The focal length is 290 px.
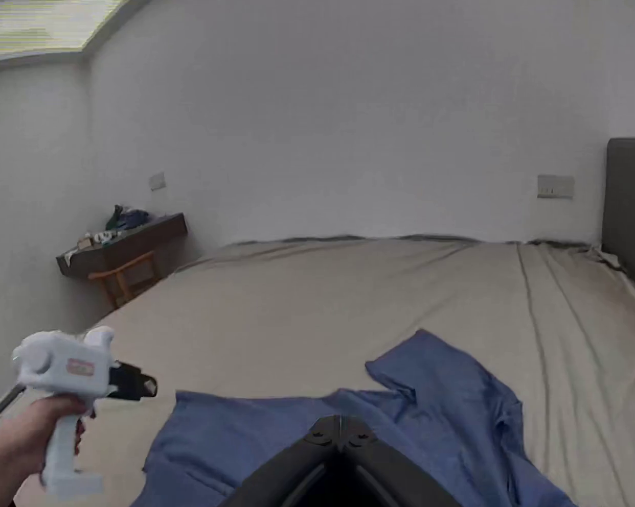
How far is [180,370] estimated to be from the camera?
587 millimetres

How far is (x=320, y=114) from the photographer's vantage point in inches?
48.91

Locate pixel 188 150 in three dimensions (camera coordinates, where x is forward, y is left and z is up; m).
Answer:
(1.580, 0.764, 0.628)

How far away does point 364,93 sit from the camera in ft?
3.732

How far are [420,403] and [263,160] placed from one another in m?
1.325

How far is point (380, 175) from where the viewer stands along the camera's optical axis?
1238 millimetres

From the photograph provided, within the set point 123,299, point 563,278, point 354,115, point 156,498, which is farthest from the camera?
point 123,299

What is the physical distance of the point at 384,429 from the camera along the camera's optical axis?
36.0 centimetres

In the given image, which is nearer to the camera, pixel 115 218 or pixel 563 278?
pixel 563 278

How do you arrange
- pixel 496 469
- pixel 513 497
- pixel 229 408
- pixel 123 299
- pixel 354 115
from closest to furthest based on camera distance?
pixel 513 497 < pixel 496 469 < pixel 229 408 < pixel 354 115 < pixel 123 299

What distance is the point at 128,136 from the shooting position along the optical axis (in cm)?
173.6

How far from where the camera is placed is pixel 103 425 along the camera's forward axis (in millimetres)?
422

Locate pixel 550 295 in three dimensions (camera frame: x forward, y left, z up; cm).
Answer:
(62.3, -63.8, -9.1)

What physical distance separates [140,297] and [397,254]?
109.0 centimetres

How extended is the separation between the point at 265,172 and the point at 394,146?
0.647 meters

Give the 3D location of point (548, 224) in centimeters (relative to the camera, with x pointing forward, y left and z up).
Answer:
(99.5, -98.8, 16.8)

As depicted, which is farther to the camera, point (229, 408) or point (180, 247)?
point (180, 247)

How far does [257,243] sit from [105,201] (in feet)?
5.338

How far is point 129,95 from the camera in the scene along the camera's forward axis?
1614mm

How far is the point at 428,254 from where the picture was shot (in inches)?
41.42

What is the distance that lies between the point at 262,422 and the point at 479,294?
62.8 cm

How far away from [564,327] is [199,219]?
1.830 metres

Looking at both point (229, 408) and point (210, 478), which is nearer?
point (210, 478)
